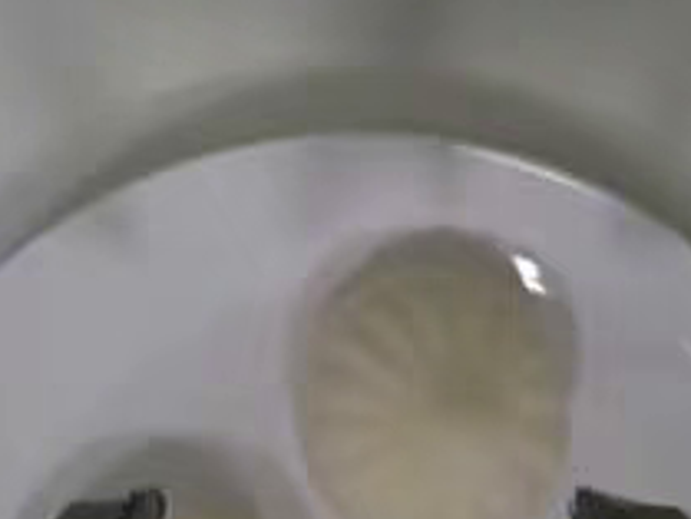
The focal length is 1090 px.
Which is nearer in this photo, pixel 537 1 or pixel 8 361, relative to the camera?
pixel 8 361

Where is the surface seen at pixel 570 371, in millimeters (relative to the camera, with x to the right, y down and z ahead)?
(64, 32, 312)

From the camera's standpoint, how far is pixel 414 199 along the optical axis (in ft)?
0.976

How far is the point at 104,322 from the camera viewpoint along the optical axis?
29.6cm

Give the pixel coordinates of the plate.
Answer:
(44,358)

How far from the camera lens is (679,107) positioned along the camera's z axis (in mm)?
333

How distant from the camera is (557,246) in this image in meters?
0.303

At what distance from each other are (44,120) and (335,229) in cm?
9.1

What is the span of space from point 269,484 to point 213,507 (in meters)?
0.017

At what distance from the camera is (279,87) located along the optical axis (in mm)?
319

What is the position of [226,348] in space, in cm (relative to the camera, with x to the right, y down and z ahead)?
(-3.4, 2.5, 30.4)

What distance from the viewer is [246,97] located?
1.043 ft

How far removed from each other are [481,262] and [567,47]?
0.249 feet

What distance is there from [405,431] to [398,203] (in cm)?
6.6

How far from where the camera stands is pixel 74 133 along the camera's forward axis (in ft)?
1.024

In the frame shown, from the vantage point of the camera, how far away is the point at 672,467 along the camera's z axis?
1.052 feet
